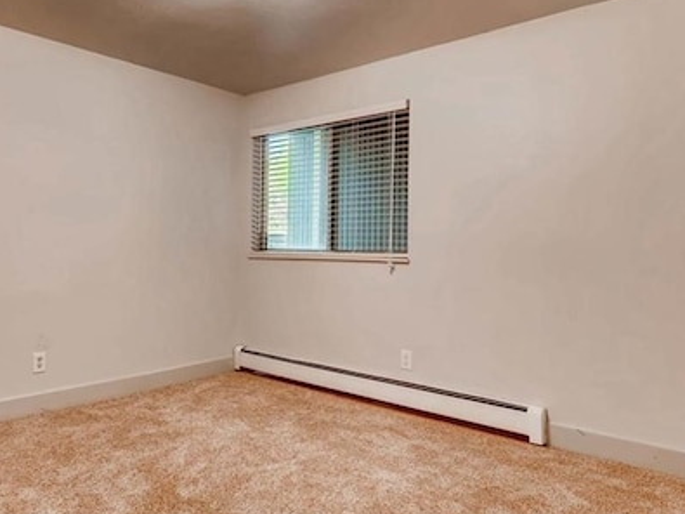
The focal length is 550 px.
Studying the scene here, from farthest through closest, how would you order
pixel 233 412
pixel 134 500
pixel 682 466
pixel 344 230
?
1. pixel 344 230
2. pixel 233 412
3. pixel 682 466
4. pixel 134 500

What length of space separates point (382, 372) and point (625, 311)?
141 cm

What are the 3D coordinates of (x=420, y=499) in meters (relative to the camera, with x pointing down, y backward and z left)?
(0.93, -2.23, -0.29)

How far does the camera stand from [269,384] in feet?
12.8

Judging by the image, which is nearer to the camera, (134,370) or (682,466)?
(682,466)

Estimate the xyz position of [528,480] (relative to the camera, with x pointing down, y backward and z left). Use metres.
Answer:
(0.94, -2.48, -0.77)

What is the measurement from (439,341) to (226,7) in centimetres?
219

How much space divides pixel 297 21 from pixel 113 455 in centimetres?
235

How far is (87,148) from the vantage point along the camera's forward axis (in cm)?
323

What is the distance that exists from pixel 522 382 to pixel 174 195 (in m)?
2.51

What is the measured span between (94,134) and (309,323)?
75.6 inches

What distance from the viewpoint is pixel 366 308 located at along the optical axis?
3645mm

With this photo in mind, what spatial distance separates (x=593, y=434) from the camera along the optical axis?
2838 mm

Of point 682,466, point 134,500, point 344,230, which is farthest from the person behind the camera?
point 344,230

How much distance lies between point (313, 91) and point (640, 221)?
2.21m

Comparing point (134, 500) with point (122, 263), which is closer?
point (134, 500)

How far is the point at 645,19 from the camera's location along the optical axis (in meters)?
2.67

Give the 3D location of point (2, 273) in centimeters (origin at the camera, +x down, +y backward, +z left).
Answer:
(9, -286, 189)

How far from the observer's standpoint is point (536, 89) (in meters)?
2.98

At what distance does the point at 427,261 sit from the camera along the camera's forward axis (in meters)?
3.39

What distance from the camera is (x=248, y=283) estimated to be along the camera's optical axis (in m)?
4.28

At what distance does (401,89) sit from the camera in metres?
3.47

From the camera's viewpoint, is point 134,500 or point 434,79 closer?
point 134,500
